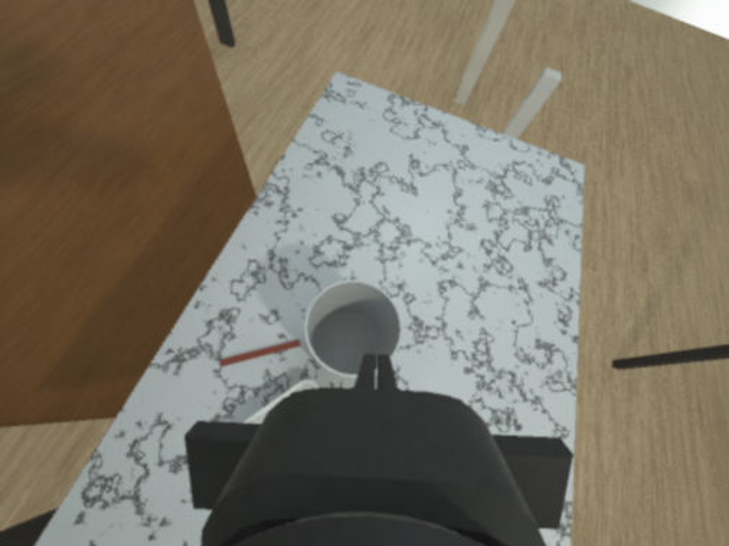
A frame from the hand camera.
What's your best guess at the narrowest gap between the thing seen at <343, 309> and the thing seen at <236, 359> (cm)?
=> about 1.4 cm
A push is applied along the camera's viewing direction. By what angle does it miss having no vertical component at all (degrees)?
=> about 66°
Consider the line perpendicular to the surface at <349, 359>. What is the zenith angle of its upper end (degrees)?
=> about 0°
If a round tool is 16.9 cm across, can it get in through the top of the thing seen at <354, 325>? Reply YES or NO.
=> NO
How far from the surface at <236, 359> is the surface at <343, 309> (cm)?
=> about 14.4 cm
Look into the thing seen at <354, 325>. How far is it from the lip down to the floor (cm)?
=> about 9.9 cm
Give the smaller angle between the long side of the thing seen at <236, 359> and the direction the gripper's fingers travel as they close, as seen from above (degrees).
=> about 19°
